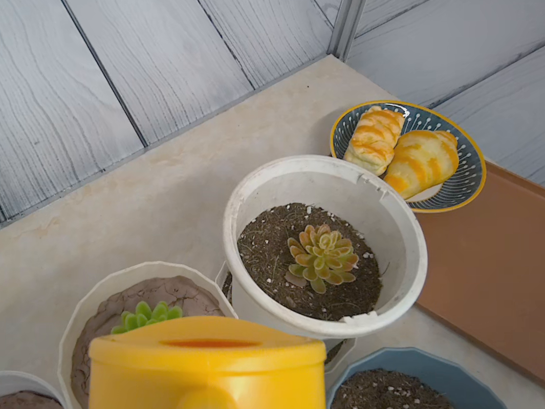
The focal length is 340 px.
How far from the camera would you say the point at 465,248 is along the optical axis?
0.502m

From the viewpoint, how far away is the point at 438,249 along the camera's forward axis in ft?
1.613

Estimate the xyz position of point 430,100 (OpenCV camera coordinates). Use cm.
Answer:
(26.3, -16.5, 70.9)

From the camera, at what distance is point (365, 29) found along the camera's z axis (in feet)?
2.402

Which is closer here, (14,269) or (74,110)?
(14,269)

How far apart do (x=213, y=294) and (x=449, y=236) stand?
0.360m

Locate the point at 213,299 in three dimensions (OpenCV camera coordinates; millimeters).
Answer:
(-48, 73, 270)

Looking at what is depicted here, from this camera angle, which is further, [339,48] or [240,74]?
[339,48]

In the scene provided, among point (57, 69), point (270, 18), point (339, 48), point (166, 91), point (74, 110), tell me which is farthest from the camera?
point (339, 48)

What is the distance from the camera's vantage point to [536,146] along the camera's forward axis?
2.065 ft

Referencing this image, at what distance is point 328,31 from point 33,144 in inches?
22.16

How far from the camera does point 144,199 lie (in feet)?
1.513

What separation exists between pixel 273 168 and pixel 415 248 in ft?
0.445

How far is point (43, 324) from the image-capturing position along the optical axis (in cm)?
33.1

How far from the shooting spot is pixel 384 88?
75.3 centimetres

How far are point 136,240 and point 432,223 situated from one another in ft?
1.286

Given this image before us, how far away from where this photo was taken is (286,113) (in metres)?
0.622
